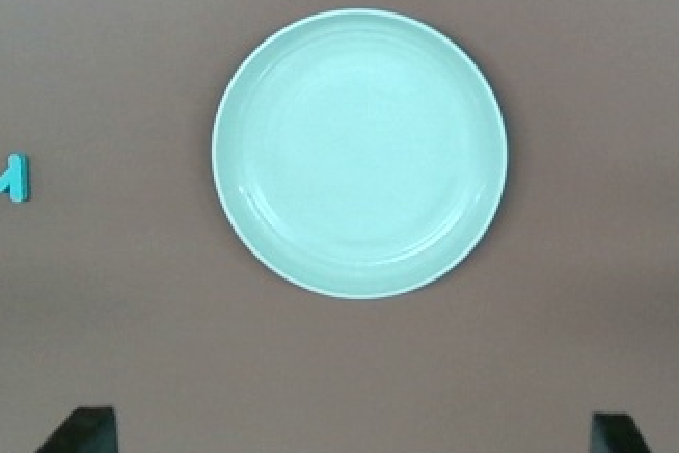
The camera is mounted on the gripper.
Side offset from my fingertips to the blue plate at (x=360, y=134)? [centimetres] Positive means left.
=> 2.3
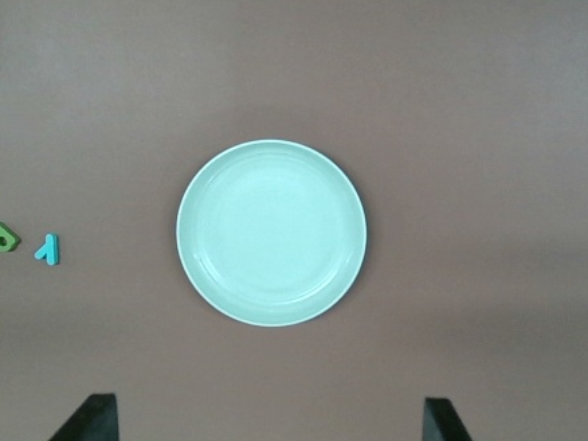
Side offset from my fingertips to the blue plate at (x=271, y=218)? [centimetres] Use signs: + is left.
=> 2.6
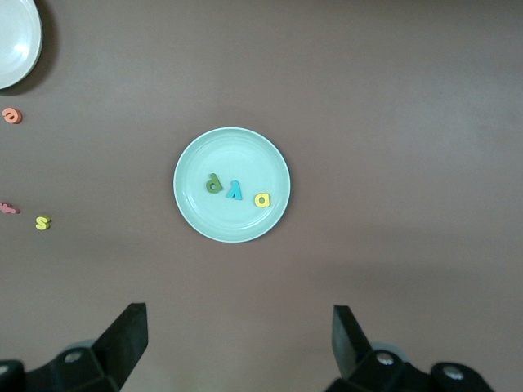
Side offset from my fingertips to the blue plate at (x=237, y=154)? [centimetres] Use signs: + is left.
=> 3.1
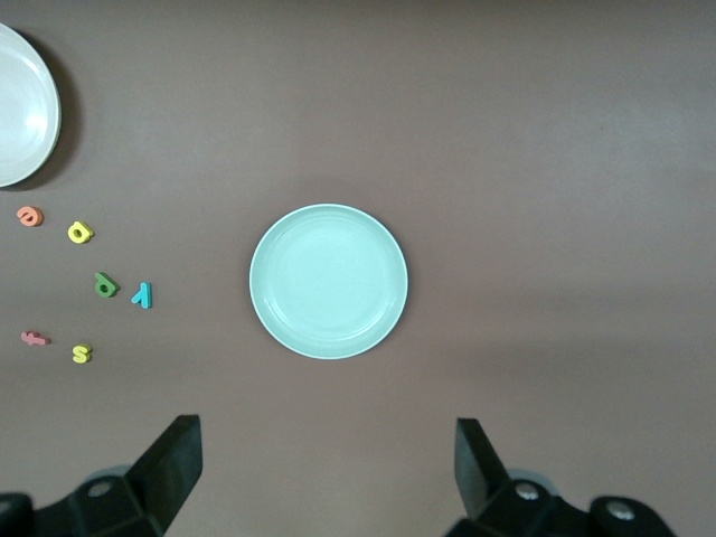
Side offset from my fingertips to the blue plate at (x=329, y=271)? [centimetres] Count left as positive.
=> 2.6
